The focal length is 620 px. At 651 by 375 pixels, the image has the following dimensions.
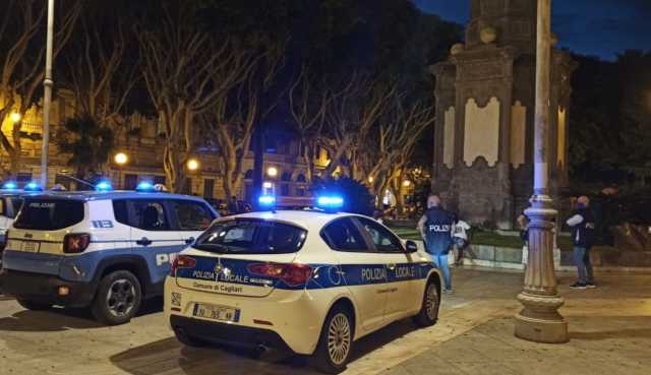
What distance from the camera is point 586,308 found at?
9.23m

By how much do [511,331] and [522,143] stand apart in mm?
9328

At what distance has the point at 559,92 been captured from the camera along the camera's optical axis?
1678 centimetres

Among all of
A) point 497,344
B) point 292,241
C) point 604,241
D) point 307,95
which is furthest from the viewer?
point 307,95

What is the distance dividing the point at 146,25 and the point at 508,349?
725 inches

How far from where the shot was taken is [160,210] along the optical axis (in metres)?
8.41

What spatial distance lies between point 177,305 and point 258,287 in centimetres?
96

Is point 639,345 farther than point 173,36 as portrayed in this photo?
No

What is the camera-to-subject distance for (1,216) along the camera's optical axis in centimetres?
1116

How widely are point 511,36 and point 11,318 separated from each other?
13.4m

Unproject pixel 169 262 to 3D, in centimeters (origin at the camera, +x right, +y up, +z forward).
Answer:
(-209, -101, 833)

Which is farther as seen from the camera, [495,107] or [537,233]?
[495,107]

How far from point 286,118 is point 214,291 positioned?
86.4 feet

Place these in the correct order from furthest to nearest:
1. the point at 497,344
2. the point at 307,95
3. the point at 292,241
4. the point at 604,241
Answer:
1. the point at 307,95
2. the point at 604,241
3. the point at 497,344
4. the point at 292,241

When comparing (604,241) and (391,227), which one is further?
(391,227)

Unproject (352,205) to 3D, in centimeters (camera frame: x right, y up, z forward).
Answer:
(64, -44, 1484)

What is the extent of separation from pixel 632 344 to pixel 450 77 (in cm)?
1189

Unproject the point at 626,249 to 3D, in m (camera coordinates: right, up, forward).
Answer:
(6.55, -1.35, 13.54)

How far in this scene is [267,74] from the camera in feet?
83.3

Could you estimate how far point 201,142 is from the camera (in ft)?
111

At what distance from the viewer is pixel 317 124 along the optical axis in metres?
33.2

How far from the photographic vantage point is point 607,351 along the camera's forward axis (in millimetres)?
6707

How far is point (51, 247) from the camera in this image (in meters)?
7.33
